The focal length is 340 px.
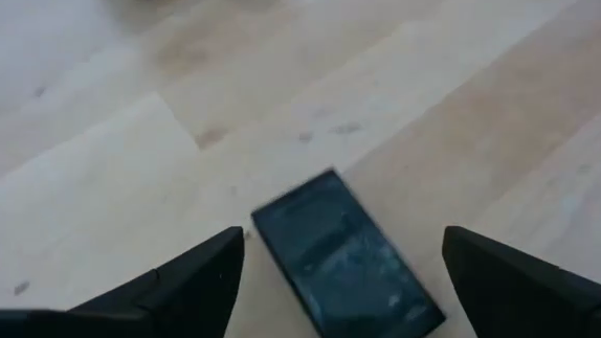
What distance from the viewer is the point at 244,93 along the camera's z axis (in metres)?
0.16

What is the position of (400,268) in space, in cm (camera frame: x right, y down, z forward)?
(3.1, 3.0, 10.2)

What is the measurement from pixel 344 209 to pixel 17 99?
0.17 metres

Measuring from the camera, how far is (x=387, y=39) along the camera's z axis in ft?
0.57

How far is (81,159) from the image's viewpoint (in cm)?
15.2

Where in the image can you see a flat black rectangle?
(344,263)

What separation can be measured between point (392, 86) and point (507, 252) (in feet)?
0.32

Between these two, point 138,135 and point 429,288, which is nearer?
point 429,288

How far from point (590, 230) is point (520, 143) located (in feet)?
0.13

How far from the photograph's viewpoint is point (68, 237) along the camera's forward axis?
13.4 cm

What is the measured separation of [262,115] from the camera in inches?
6.14

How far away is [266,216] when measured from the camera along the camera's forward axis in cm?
11.3

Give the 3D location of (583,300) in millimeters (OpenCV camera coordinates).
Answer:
(51, 24, 58)

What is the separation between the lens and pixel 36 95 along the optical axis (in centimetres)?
17.4

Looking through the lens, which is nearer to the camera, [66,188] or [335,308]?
[335,308]

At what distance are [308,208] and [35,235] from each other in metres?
0.11

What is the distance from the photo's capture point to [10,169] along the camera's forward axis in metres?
0.15

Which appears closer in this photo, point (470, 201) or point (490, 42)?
point (470, 201)
